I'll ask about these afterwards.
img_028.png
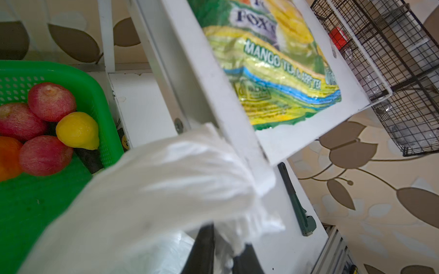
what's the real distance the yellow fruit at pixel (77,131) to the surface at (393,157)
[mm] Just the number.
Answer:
725
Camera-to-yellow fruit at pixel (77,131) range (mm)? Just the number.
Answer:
261
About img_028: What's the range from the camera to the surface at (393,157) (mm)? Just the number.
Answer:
436
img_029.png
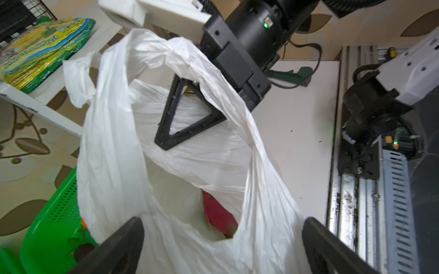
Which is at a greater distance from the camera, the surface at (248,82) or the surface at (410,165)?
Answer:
surface at (410,165)
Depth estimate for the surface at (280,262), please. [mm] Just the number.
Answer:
90
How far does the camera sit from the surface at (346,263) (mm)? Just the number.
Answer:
62
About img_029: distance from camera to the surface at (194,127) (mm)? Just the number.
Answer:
159
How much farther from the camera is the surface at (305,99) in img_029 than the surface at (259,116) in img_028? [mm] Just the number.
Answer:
398
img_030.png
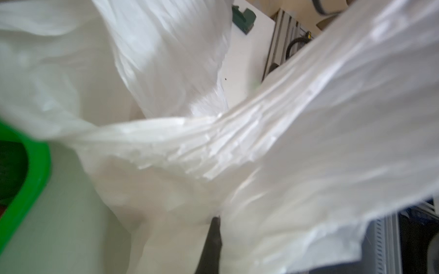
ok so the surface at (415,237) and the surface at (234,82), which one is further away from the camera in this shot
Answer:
surface at (415,237)
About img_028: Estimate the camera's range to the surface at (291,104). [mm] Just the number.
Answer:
89
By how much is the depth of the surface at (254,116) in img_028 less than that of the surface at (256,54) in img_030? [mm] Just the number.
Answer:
379
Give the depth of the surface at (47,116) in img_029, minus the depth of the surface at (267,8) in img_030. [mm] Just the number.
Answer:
-334
